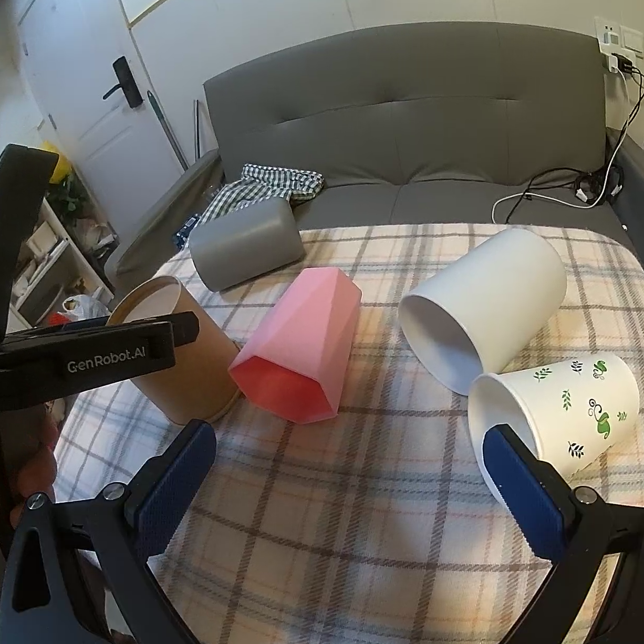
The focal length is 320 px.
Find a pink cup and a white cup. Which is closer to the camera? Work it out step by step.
Pink cup: at (282, 353), depth ~ 16.5 cm
White cup: at (568, 409), depth ~ 10.9 cm
Compare the depths: 10.9 < 16.5
Closer to the camera: white cup
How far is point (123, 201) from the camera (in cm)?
132.6
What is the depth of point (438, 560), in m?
0.133
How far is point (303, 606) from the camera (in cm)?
12.7
